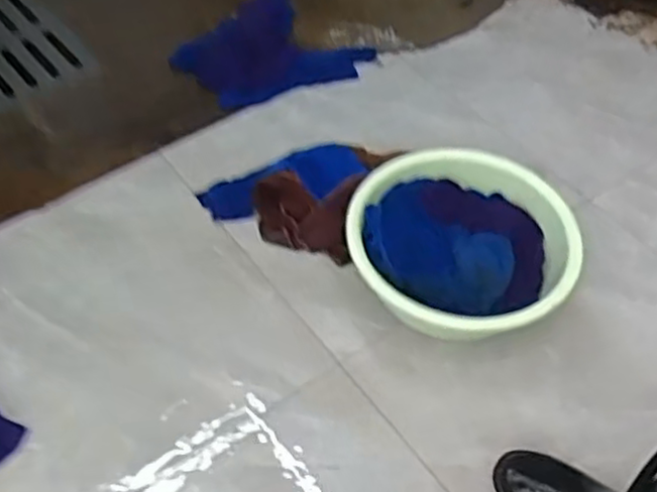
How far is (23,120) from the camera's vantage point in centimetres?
150.3

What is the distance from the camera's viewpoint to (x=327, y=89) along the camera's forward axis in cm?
153.2

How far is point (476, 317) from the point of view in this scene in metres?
1.04

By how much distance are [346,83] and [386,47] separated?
0.471 feet

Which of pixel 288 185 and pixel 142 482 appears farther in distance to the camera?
pixel 288 185

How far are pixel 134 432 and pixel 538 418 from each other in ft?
1.99

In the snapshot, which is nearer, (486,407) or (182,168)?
(486,407)

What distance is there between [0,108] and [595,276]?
1240 mm

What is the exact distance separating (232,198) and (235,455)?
49.9 centimetres

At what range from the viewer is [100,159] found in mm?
1520

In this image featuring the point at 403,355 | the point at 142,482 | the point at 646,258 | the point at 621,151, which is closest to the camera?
the point at 142,482

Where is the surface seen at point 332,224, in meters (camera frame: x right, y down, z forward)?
(0.007, -0.038, 1.271)

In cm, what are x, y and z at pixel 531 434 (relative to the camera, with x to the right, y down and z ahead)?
(29.7, 27.7, 106.5)

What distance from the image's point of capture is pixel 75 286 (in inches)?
47.58

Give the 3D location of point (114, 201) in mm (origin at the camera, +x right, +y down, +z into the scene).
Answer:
(-400, -84, 1319)

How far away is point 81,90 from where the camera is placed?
153.4 centimetres

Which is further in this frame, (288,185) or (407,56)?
(407,56)

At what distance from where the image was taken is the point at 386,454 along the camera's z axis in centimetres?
105.0

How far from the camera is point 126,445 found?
1067 mm

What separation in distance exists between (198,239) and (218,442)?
15.34 inches

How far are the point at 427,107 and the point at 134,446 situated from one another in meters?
0.90

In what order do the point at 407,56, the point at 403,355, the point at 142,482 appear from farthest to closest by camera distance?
1. the point at 407,56
2. the point at 403,355
3. the point at 142,482

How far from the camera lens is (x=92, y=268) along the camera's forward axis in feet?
4.06
